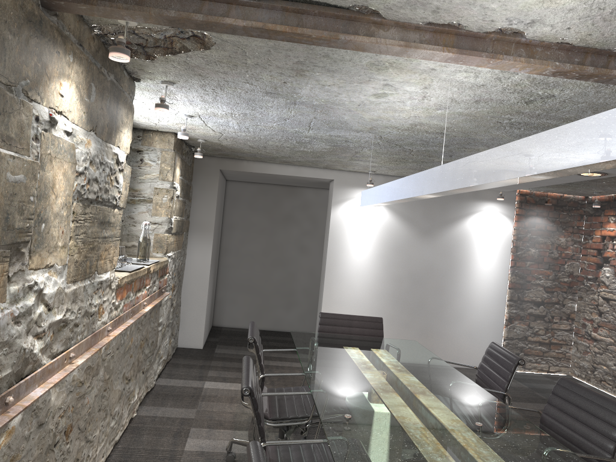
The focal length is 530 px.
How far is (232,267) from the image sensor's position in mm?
7324

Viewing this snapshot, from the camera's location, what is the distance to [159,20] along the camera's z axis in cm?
175

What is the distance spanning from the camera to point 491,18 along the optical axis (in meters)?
1.70

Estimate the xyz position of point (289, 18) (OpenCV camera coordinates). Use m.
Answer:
(-0.06, -0.71, 1.78)

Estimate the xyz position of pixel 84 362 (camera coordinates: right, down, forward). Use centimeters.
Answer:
(-103, 60, 245)

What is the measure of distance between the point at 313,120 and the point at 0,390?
97.0 inches

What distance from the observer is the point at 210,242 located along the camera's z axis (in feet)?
19.5

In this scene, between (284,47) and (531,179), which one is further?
(284,47)

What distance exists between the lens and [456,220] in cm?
623

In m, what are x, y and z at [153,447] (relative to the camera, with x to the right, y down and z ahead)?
(-0.95, 1.33, 3.29)

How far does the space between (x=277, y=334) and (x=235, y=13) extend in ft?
19.1

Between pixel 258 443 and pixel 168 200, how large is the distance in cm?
342

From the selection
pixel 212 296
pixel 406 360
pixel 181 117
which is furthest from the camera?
pixel 212 296

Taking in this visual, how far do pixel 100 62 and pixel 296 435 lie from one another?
2.69m

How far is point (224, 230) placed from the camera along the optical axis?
7.31 m

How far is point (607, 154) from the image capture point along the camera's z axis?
3.75ft

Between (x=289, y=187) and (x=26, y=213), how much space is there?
578 cm

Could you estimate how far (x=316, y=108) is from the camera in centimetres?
318

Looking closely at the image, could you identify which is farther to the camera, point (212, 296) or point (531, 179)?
point (212, 296)

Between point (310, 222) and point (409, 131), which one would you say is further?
point (310, 222)

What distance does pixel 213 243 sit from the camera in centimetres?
613

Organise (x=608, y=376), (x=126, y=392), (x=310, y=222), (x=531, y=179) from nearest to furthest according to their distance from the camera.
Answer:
(x=531, y=179), (x=126, y=392), (x=608, y=376), (x=310, y=222)

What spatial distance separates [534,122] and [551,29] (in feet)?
4.46
